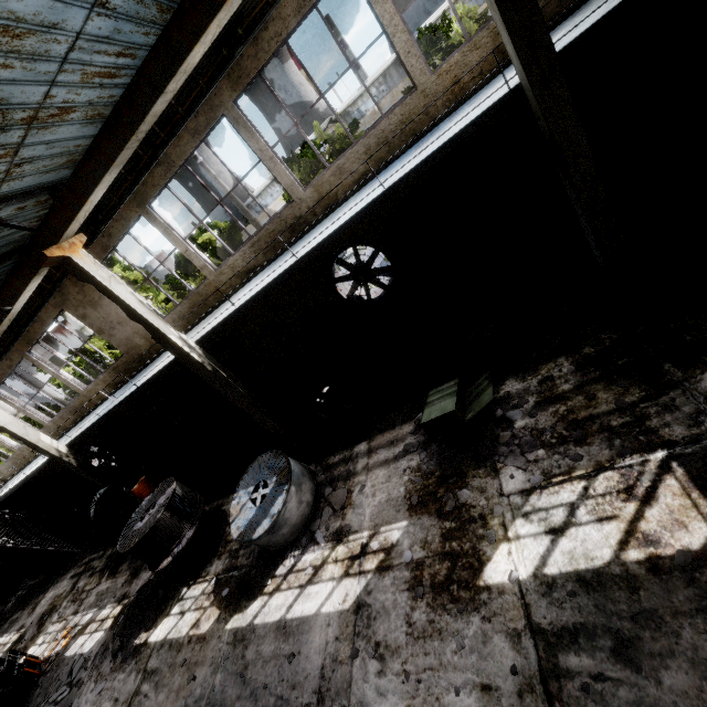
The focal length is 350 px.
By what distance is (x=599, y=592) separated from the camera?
4082mm

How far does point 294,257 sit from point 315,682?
832 cm

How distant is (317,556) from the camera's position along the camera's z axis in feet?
23.6

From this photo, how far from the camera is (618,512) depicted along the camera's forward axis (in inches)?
177

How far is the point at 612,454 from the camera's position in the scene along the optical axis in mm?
4984

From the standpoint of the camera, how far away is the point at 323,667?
5555 millimetres

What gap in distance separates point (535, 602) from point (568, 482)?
5.44 ft

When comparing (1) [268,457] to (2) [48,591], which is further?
(2) [48,591]

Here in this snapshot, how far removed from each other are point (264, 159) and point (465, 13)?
1826cm

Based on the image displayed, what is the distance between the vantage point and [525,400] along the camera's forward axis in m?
6.54

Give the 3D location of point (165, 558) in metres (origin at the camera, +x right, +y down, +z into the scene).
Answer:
(-4.95, 5.39, 9.30)

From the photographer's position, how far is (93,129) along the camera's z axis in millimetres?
9273

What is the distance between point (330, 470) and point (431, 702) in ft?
16.1

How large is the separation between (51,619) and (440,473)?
17034 mm

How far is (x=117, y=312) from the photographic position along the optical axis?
13.1 m

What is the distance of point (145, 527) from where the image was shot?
30.4 feet

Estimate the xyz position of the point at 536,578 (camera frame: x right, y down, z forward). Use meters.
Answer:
(2.36, 2.90, 4.57)

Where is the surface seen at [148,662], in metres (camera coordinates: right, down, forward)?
(-4.81, 7.25, 8.30)

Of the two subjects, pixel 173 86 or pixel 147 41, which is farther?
pixel 147 41

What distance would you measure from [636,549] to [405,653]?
3304 millimetres

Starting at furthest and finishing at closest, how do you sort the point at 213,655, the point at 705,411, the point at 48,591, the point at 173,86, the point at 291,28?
1. the point at 48,591
2. the point at 291,28
3. the point at 213,655
4. the point at 173,86
5. the point at 705,411

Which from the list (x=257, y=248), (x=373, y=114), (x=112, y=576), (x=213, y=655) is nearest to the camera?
(x=213, y=655)

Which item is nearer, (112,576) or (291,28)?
(291,28)
